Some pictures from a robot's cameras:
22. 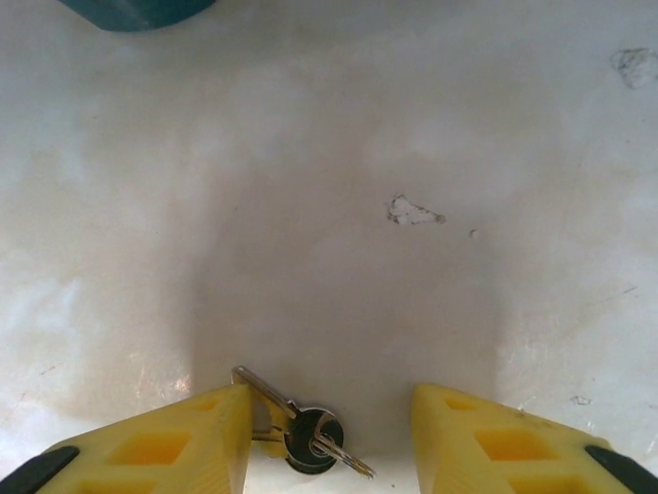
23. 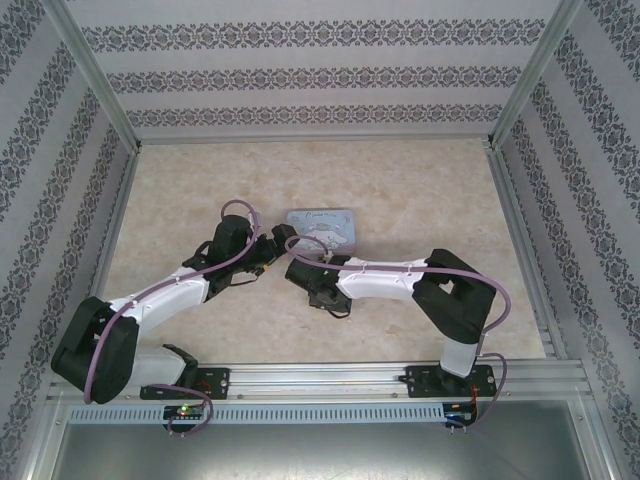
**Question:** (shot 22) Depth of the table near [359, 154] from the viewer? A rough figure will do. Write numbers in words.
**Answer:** eight centimetres

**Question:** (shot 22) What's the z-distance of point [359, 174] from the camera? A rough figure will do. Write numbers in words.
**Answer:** eight centimetres

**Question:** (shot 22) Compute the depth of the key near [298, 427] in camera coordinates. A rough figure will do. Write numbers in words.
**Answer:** nine centimetres

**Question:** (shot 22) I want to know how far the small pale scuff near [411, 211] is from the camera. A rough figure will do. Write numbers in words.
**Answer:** eight centimetres

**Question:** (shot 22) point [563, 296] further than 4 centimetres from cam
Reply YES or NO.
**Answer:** YES

